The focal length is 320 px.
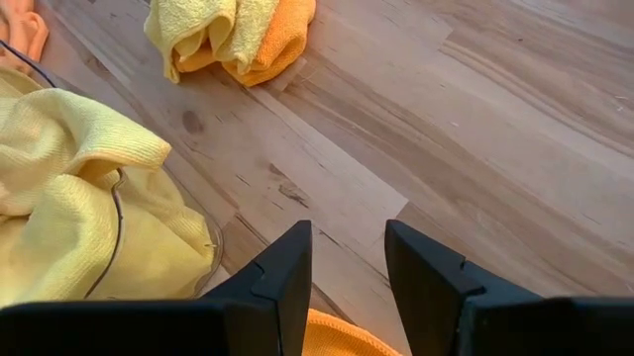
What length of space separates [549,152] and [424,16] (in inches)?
5.60

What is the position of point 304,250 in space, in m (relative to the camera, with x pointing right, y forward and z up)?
(-0.004, 0.082, -0.018)

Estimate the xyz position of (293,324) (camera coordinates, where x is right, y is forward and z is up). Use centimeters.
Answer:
(-0.6, 7.1, -3.2)

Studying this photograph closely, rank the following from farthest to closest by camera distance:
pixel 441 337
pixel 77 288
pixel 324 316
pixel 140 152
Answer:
1. pixel 324 316
2. pixel 140 152
3. pixel 77 288
4. pixel 441 337

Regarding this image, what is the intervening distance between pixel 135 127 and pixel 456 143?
0.211m

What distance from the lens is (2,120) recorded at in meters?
0.223

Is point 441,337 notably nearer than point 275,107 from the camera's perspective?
Yes

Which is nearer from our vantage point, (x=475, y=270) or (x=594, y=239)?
(x=475, y=270)

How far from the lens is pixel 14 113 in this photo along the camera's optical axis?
0.218 metres

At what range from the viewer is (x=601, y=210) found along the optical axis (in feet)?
0.627

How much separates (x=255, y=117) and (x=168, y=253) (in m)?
0.135

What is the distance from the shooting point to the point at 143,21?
37.0 cm

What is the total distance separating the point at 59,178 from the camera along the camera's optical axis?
0.170 m

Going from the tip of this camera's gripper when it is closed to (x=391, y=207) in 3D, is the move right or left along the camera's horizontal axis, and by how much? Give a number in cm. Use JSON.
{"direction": "right", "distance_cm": 4.0}

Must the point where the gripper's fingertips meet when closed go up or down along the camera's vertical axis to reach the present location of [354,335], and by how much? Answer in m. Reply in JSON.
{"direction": "down", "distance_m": 0.079}

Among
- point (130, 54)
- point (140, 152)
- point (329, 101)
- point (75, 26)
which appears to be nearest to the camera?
point (140, 152)

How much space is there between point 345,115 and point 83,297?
20.5cm

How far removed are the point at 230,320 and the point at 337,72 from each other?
0.855ft

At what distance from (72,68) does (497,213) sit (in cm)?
48.1

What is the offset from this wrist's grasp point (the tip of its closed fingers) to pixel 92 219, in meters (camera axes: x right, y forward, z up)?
(-0.127, 0.054, -0.002)

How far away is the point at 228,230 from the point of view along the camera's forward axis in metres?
0.266

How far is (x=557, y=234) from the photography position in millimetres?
195

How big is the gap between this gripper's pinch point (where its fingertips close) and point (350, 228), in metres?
0.128

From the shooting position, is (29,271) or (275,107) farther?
(275,107)

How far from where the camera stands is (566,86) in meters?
0.214

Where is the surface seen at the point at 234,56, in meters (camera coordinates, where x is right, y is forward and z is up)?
(-0.066, 0.247, 0.094)

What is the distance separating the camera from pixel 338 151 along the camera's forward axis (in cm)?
25.4
